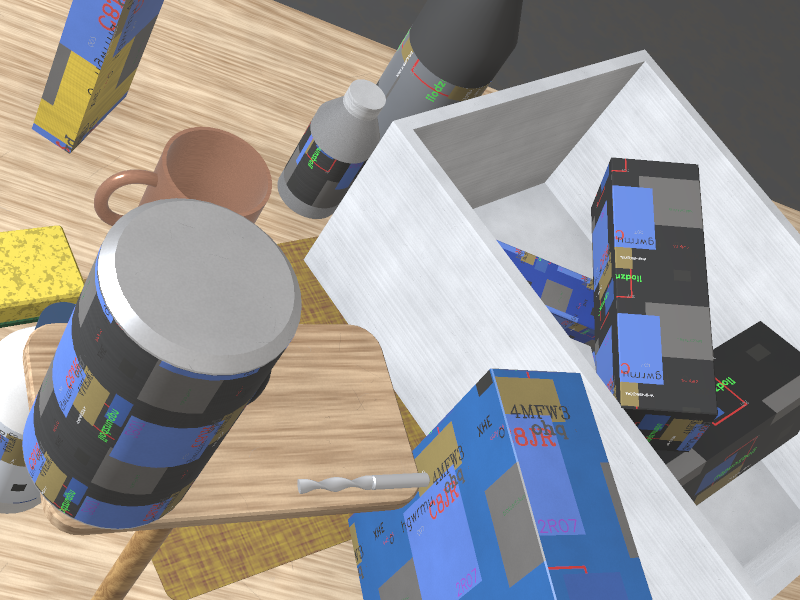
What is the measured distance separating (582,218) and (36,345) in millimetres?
733

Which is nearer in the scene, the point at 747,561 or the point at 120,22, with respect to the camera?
the point at 120,22

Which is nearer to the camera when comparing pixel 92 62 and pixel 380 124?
pixel 92 62

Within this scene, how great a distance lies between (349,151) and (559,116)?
0.193 metres

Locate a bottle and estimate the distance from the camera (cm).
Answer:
(332, 151), 95.1 cm

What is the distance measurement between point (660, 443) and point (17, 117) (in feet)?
1.755

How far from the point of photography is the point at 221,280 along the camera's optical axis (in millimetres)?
385

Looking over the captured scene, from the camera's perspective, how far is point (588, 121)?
1.085 meters

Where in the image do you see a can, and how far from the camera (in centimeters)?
[158, 360], 36.5 centimeters

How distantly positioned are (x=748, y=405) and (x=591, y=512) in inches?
11.02

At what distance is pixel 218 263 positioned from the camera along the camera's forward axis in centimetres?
38.8

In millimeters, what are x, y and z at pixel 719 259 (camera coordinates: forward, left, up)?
(1046, -271, 34)

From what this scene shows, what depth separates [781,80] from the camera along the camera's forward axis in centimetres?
271.1

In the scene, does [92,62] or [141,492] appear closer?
[141,492]

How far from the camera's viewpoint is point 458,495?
73.4cm

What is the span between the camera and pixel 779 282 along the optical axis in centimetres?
101.1

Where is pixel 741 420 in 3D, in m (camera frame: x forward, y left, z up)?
(0.903, -0.250, -0.088)

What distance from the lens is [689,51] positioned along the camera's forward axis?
2.613 m

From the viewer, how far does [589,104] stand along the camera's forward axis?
3.438 feet
